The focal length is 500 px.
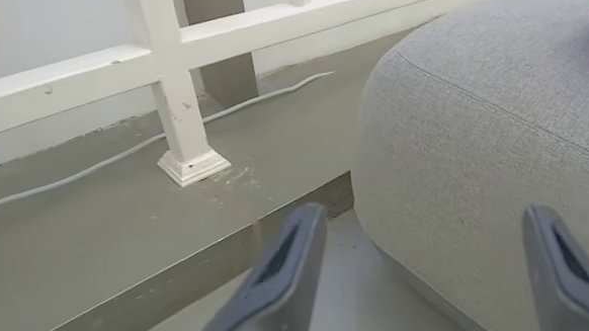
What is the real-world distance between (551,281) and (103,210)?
68.0cm

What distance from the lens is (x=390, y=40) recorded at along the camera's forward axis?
1079 mm

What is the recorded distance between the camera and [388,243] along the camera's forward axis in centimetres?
52.3

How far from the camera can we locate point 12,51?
0.776m

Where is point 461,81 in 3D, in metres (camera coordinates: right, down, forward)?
(0.141, -0.073, 0.404)

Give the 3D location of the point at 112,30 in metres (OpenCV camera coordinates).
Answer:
(-0.268, -0.205, 0.836)

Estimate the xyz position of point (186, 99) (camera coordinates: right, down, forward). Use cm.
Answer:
(-13.3, -8.5, 68.6)

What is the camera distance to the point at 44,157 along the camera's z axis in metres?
0.811

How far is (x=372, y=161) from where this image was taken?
0.494 m

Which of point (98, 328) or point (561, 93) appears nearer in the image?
point (561, 93)

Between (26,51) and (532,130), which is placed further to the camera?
(26,51)

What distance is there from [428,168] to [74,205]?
488 mm

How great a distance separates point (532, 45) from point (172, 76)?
435 mm

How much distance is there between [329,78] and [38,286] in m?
0.579

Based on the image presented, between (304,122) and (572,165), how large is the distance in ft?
1.803

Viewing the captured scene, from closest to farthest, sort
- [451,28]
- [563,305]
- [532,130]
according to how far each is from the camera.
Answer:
[563,305] → [532,130] → [451,28]

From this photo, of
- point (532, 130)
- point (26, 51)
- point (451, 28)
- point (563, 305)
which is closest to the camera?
point (563, 305)

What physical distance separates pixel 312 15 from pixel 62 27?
0.357 m

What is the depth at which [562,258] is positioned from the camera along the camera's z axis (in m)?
0.081

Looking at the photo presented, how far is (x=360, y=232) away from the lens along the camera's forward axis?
71.8cm

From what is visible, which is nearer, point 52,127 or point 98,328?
point 98,328

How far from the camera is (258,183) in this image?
714mm

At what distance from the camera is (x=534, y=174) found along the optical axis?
1.117ft
